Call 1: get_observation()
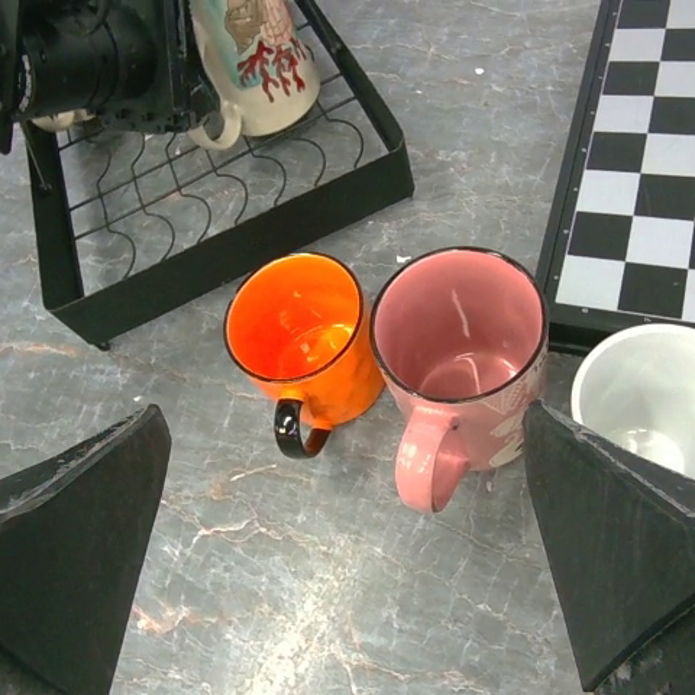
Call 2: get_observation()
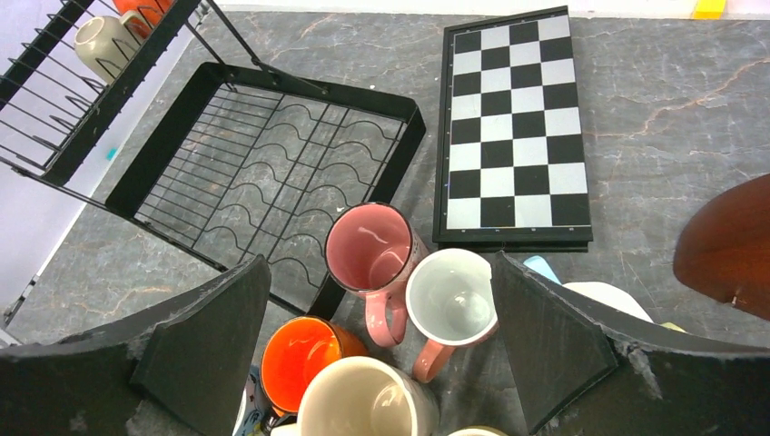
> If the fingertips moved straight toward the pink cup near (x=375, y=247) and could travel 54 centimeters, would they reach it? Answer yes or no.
yes
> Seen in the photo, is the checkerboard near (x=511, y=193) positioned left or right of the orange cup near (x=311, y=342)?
right
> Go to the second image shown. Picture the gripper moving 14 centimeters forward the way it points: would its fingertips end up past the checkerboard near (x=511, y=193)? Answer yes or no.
no
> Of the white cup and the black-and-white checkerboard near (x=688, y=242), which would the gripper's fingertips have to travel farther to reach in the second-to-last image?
black-and-white checkerboard
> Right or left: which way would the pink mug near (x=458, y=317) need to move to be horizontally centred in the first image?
left
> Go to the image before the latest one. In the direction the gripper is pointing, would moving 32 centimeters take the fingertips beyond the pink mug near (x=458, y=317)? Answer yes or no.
yes
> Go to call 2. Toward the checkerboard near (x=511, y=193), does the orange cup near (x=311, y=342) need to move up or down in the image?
up
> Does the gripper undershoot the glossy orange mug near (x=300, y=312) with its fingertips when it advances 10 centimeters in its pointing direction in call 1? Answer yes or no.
yes
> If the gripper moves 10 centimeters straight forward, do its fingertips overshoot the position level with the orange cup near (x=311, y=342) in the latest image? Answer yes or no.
yes
